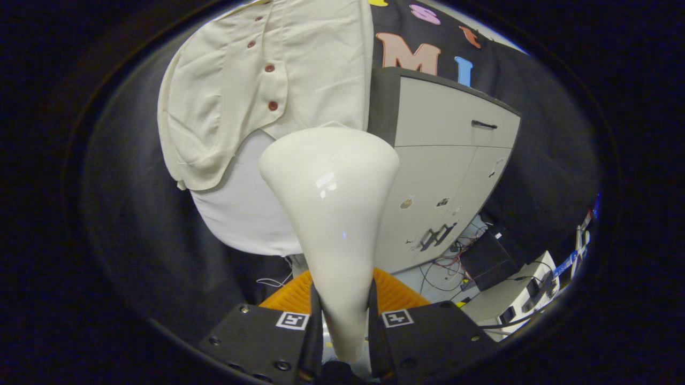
Operator: Give me the depth of the white undershirt at pixel (241, 208). Tell me briefly.
Robot: 279 mm or so.
Operator: Tell me: pixel (423, 113) or pixel (218, 262), which is nearer the camera? Answer in a sentence.
Robot: Pixel (423, 113) is closer.
Operator: Estimate the camera's range to pixel (218, 128). Answer in a sentence.
Robot: Its depth is about 189 mm.
Operator: Figure out whether pixel (411, 122) or pixel (281, 74) is nearer the camera. Tell me briefly.
Robot: Pixel (281, 74).
Operator: Measured from the camera, is pixel (469, 272) farther than pixel (205, 222)? (Y/N)
Robot: Y
